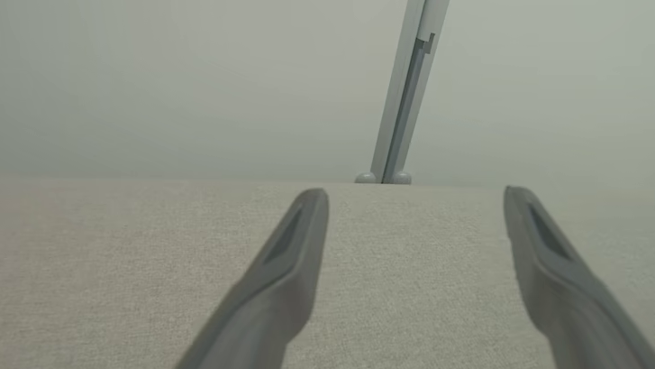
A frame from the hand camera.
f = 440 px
Depth reading at the point at (137, 199)? Use cm. Answer: 39.5 centimeters
Compare the point at (84, 333) with the point at (643, 216): which one is closer to the camera? Answer: The point at (84, 333)
How far into the scene is the point at (635, 22), counting from the camera? Use cm. Answer: 74.1 centimeters
Tell me how far into the scene the point at (470, 91) sits, measured from the camera. Use cm. Answer: 76.1 centimeters
